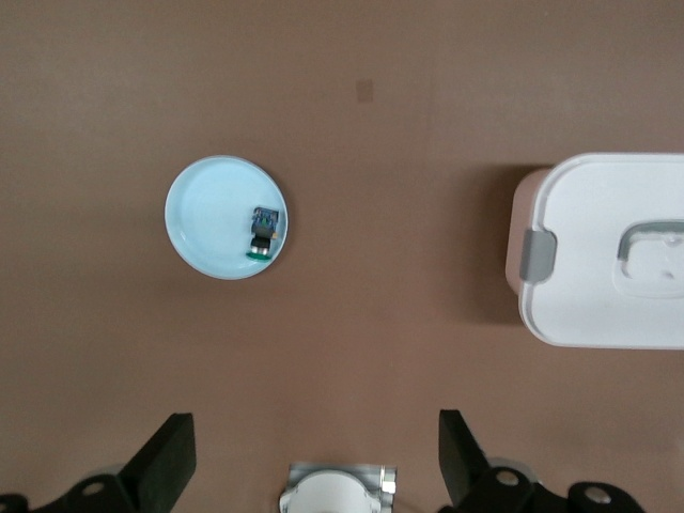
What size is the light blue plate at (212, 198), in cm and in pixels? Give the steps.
Physical size ≈ 18.5 cm
Opposite edges: (226, 156), (226, 278)
Apparent size = 278 − 156 = 122 px
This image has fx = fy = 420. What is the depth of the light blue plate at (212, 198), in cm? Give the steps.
Depth = focal length × physical size ÷ apparent size = 420 × 18.5 ÷ 122 = 63.7 cm
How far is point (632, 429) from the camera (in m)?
0.73
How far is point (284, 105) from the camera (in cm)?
59.2
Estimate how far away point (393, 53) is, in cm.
57.2
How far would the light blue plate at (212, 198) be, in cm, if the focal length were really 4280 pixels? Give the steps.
Depth = focal length × physical size ÷ apparent size = 4280 × 18.5 ÷ 122 = 649.0 cm
